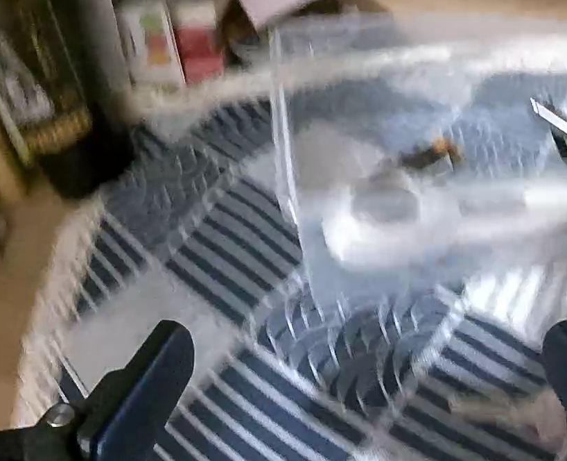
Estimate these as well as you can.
Prompt: How far from the camera would you say point 344,442 is? Use centimeters.
Response: 15.6

Prompt: Does the camera see point 205,38 at a greater distance than point 448,355?
Response: Yep

Prompt: Does point 292,79 appear deeper in the image than point 220,286?
Response: Yep

Prompt: Tell me the distance from the viewpoint to point 401,355. Use centimeters.
Response: 17.6

Prompt: What's the depth of point 166,396 in this frame? Use centimeters.
Response: 9.7

